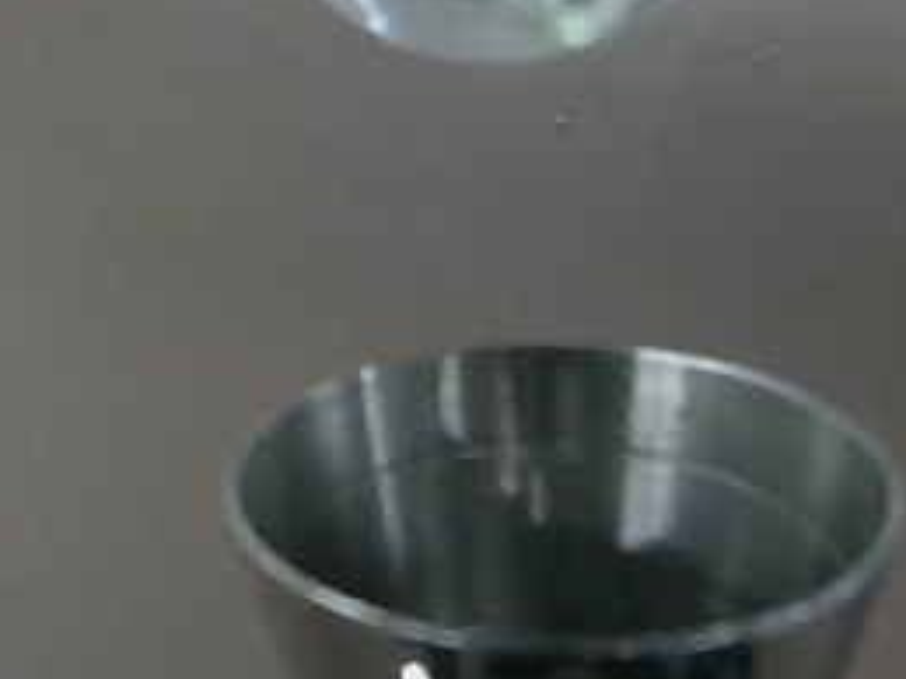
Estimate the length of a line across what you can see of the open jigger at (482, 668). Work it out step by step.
True size ≈ 3.8 cm
Opposite edges: (285, 668), (848, 668)
Size in the image = 848 - 285 = 563 px
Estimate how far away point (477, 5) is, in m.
0.097
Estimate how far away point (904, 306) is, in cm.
44.5
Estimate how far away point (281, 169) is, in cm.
51.6
